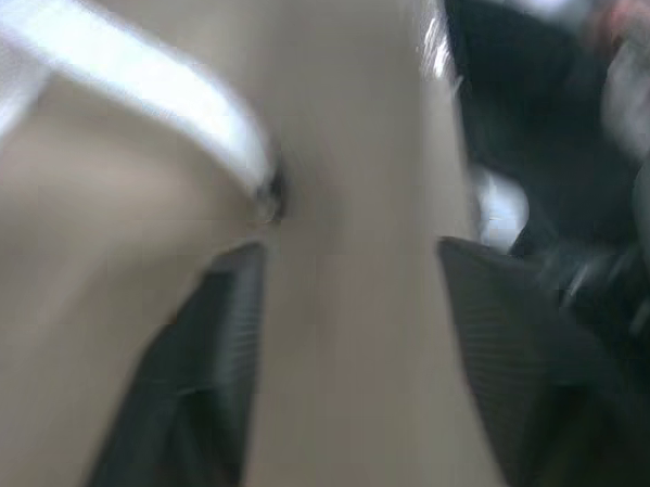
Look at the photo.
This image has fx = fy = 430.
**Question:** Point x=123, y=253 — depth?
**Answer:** 11.5 centimetres.

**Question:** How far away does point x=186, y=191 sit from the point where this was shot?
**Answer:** 12.9 centimetres.

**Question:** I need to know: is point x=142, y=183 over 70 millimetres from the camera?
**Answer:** yep

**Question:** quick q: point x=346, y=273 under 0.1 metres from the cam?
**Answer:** nope

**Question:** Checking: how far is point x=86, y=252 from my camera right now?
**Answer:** The camera is 11.4 centimetres from point x=86, y=252.

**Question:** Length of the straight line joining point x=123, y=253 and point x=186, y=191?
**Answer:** About 2.6 centimetres, straight-line.

